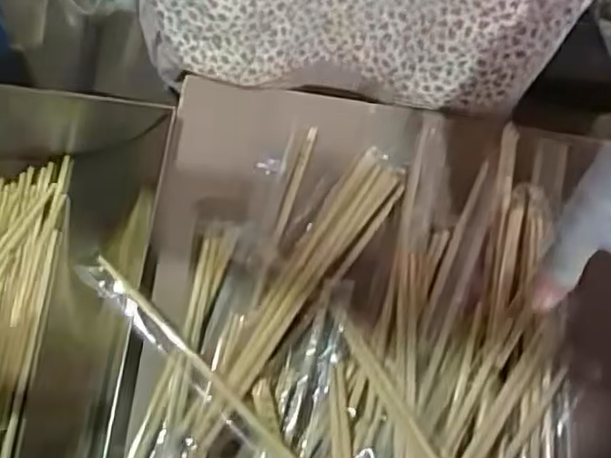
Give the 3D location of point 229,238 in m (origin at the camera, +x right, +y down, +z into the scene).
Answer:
(-0.055, 0.007, 0.479)

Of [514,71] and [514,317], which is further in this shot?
[514,71]

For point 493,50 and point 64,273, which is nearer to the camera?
point 493,50

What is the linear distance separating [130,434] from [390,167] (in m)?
0.269

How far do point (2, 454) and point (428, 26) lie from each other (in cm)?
44.7

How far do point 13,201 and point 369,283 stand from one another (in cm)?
31.8

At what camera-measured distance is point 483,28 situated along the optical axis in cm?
47.3

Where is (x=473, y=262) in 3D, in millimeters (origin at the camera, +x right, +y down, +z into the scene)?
(120, 25, 484)

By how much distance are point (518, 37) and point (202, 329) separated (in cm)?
29.9

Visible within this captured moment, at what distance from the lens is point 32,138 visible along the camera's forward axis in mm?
588

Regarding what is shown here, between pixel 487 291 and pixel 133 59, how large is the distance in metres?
0.681

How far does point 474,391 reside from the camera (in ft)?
1.451

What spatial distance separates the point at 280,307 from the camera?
448mm

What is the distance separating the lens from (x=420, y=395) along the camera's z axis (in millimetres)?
436

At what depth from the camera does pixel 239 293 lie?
18.26 inches

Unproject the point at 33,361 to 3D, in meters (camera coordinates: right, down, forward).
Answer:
(-0.216, 0.106, 0.510)

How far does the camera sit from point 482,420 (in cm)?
43.6

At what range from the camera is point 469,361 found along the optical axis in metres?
0.451

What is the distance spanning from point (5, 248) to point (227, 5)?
270mm

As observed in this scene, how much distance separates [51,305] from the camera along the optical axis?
0.541 m

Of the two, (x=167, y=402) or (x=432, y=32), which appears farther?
(x=432, y=32)

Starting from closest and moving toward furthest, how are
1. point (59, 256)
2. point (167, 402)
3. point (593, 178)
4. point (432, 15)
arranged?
point (593, 178)
point (167, 402)
point (432, 15)
point (59, 256)

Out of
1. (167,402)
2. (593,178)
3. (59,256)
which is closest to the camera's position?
(593,178)
